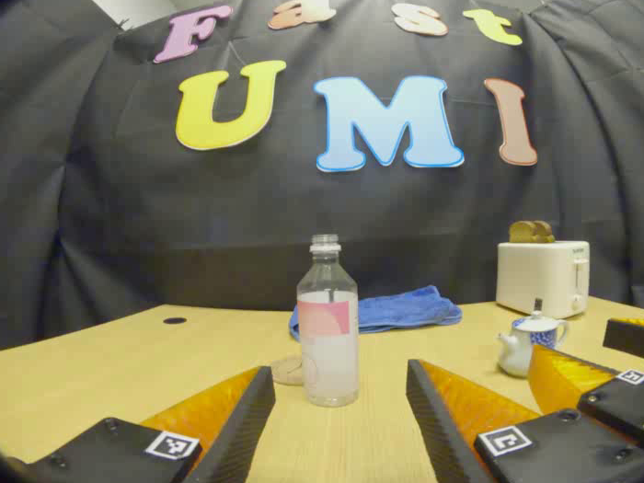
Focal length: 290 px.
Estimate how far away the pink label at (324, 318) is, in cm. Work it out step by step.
Physical size ≈ 5.1 cm
Endpoints: (298, 318), (349, 318)
Size in pixels = 349 - 298 = 51 px
Depth = focal length × physical size / size in pixels = 290 × 5.1 / 51 = 29.0 cm
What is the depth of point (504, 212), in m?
0.698
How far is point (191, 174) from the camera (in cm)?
74.5
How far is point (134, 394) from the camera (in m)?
0.269
